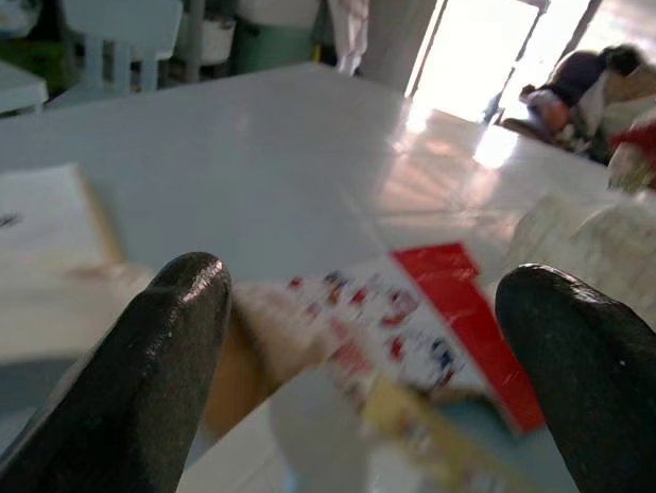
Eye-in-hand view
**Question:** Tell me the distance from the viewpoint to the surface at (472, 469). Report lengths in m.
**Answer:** 0.139 metres.

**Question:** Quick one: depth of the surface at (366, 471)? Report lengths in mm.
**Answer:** 129 millimetres.

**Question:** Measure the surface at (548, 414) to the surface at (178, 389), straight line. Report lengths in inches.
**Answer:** 2.7 inches.

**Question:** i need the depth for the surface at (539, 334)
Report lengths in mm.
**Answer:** 85 millimetres.

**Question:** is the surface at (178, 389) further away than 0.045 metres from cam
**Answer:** Yes.

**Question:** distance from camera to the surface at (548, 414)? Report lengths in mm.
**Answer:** 83 millimetres.

